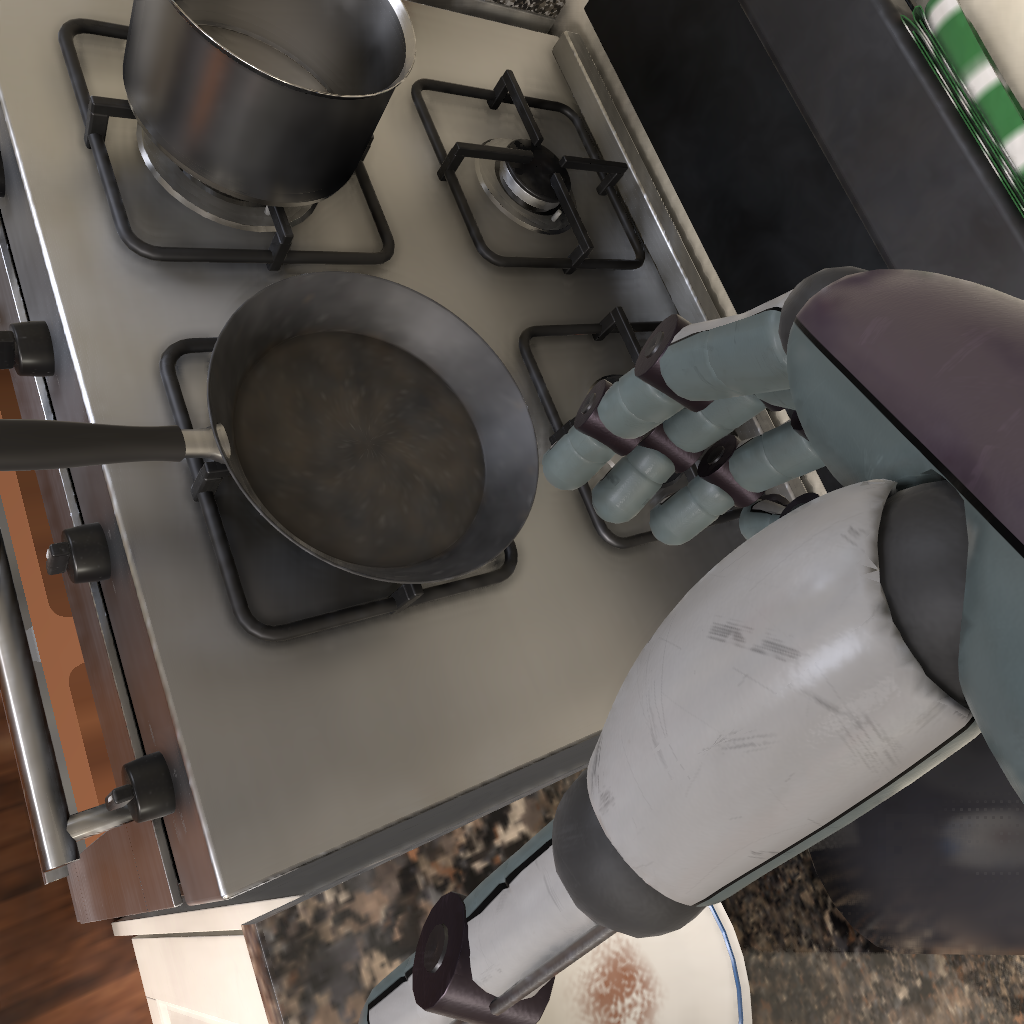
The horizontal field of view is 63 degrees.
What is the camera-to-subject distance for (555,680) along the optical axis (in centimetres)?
61.2

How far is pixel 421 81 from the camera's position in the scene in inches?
31.10

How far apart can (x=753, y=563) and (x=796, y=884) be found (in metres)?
0.628

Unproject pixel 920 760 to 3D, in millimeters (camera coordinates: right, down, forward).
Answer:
(40, 24, 81)

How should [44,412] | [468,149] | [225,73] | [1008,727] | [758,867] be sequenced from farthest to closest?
[468,149]
[44,412]
[225,73]
[758,867]
[1008,727]

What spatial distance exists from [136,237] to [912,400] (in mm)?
590

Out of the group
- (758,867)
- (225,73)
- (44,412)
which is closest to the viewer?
(758,867)

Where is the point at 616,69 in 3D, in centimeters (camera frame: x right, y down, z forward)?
(11.7, -49.6, 93.0)

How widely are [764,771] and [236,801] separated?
44.7 centimetres

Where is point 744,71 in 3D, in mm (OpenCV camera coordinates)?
(226, -427, 805)

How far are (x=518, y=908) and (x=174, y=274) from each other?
573mm

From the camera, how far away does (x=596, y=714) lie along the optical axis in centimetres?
61.8

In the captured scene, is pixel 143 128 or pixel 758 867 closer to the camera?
pixel 758 867

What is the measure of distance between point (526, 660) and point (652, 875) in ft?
1.682

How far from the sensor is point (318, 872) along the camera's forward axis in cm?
59.3

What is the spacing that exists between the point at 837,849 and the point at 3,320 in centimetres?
77.6

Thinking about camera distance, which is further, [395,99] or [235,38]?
[395,99]

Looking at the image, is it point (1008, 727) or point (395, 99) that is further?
point (395, 99)

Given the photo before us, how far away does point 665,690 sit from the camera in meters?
0.092

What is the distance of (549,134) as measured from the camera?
892mm

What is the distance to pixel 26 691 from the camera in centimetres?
55.4

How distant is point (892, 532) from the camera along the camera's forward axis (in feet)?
0.262

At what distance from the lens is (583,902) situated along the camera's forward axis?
0.105 m
